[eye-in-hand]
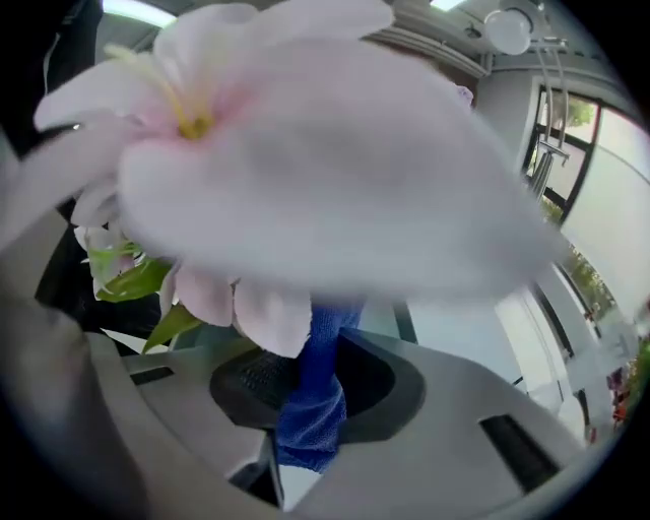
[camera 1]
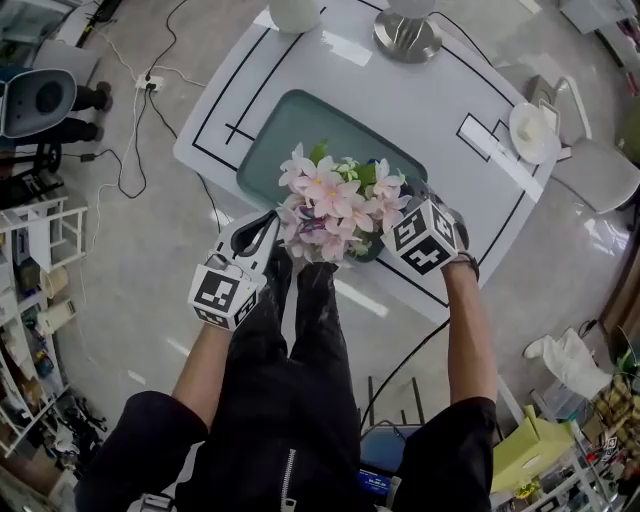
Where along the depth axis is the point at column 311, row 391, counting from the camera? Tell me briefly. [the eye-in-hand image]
I'd estimate 3.3 inches.
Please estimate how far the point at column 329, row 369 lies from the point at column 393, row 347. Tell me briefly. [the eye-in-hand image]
They're about 1.8 inches apart.
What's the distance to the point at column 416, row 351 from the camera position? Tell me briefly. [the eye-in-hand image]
It's roughly 2.5 inches from the lens.
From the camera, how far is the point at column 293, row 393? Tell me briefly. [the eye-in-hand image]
Around 3.3 inches.
